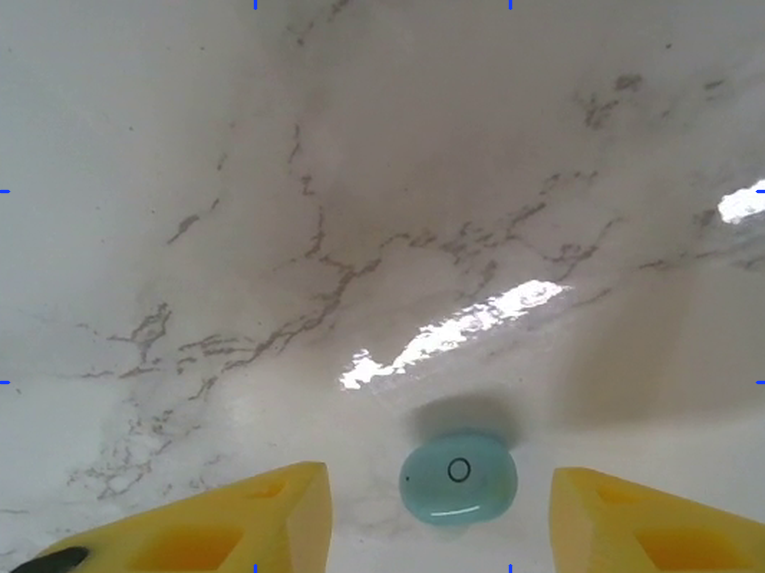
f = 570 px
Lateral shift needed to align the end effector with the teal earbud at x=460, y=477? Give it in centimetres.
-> Right: 0.3 centimeters
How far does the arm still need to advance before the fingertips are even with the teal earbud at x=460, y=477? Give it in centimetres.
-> 0.6 centimeters
